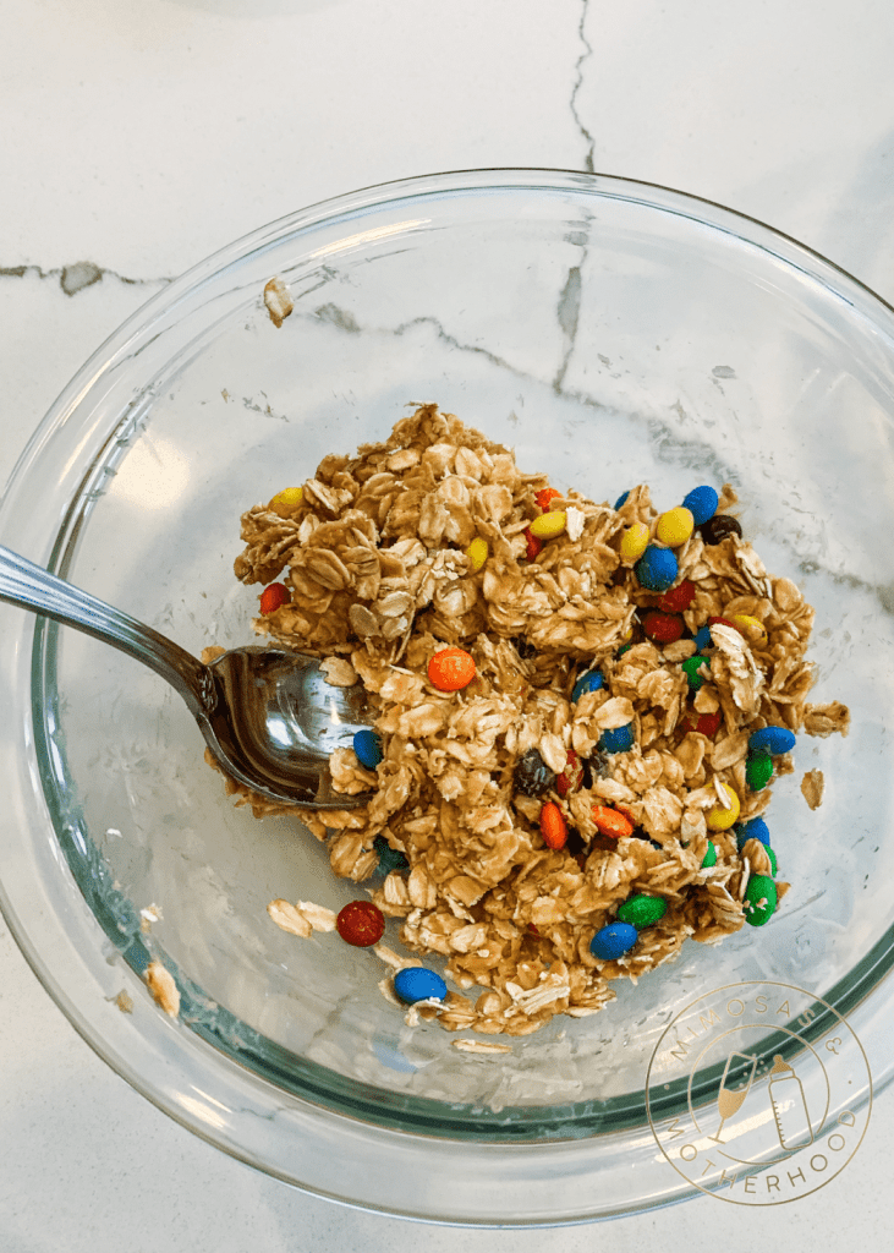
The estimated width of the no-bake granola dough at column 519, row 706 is 12 centimetres.
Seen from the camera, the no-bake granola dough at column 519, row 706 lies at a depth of 26 centimetres.
